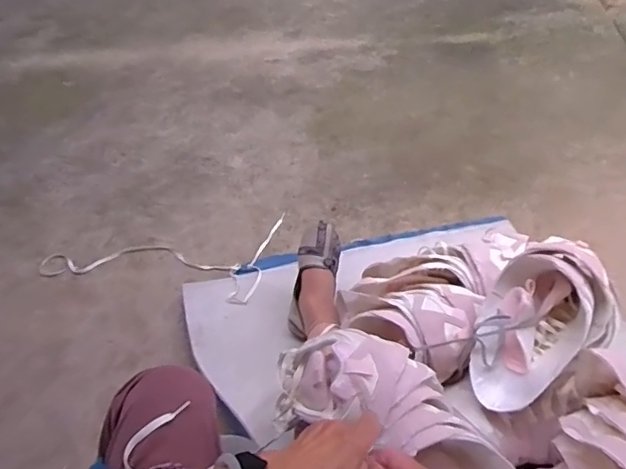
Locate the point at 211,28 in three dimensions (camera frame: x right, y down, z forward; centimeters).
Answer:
(-36.3, -73.8, 186.5)

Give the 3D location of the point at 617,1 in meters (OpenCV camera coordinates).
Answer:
(1.041, -0.797, 1.778)

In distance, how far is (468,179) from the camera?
4.311ft

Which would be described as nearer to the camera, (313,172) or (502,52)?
(313,172)

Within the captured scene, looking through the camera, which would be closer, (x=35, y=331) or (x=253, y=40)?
(x=35, y=331)

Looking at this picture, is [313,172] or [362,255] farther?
[313,172]

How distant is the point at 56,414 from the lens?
106.2cm

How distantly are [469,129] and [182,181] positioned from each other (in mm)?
804

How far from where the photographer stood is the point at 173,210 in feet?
4.412

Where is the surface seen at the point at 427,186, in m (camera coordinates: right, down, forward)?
(0.287, -0.121, 1.307)

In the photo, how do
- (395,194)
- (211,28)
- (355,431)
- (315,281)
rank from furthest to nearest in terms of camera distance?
(211,28)
(395,194)
(315,281)
(355,431)

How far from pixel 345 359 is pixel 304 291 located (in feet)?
1.350

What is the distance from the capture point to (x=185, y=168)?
4.739ft

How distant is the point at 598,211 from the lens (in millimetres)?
1198

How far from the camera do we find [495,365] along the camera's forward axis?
2.689 ft

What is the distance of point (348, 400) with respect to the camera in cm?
58.5

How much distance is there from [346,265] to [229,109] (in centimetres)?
67.9

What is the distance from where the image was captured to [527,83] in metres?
1.533

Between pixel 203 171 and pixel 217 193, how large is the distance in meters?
0.103

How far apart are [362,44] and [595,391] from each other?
127.2 centimetres

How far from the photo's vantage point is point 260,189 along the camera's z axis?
135.0 centimetres

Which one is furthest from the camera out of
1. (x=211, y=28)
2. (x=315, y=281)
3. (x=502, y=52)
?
(x=211, y=28)

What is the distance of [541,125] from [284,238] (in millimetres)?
779
